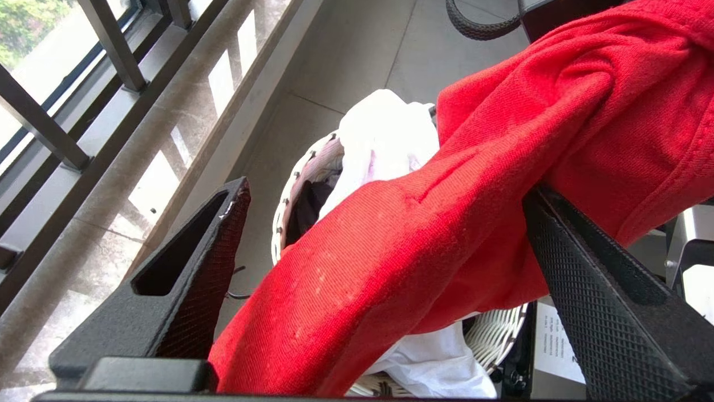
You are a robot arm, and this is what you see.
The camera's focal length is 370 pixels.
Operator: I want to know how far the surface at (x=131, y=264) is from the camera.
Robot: That's 47.2 centimetres.
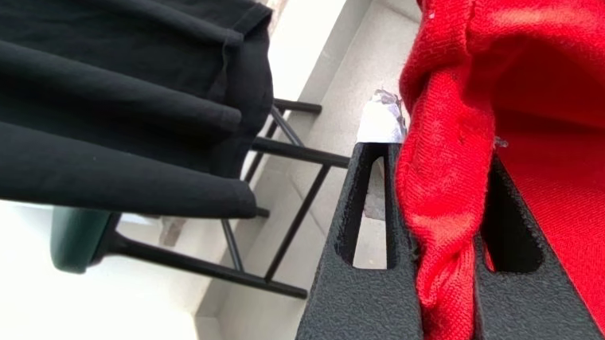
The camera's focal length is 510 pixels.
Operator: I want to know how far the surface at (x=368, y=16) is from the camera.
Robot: That's 154.3 centimetres.
